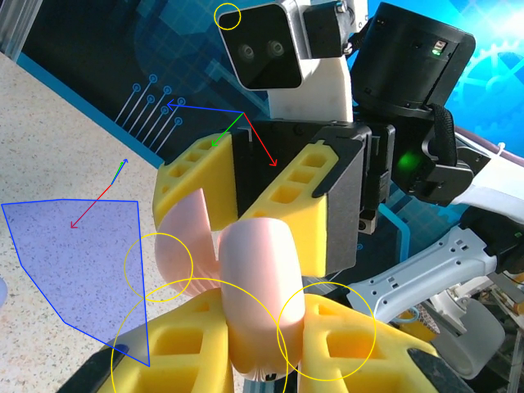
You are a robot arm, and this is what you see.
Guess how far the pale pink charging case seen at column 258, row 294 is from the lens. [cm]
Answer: 7.1
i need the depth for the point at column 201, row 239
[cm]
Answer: 11.1
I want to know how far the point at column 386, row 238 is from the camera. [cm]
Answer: 76.8
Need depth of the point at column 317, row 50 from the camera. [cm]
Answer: 15.0
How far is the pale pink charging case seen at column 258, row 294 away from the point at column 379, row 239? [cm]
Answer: 76.0
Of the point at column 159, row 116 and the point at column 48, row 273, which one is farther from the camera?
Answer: point at column 159, row 116
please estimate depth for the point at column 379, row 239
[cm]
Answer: 77.0
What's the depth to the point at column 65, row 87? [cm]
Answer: 67.7
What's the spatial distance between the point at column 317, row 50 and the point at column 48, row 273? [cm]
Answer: 37.2
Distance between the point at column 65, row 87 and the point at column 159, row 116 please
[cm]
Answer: 20.8
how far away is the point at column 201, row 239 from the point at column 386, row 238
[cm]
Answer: 73.6
